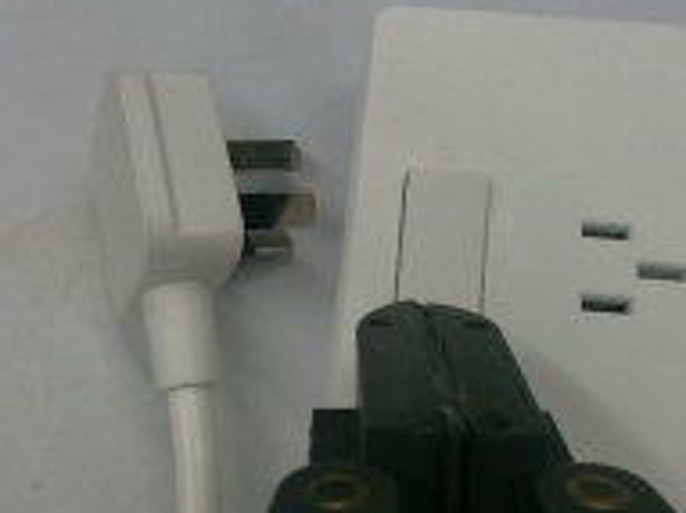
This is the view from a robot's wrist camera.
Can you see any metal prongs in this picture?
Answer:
Yes, there are metal prongs in view.
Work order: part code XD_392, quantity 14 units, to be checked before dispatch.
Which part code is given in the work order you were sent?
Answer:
XD_392
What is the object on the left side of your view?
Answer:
A white electrical plug
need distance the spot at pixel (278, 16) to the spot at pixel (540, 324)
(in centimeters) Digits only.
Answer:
9.4
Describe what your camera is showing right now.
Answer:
A white plug with metal prongs and a white panel with socket slots rest on a pale surface, with a dark gripper at the bottom of the view.
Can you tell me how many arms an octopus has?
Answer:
An octopus has eight arms.
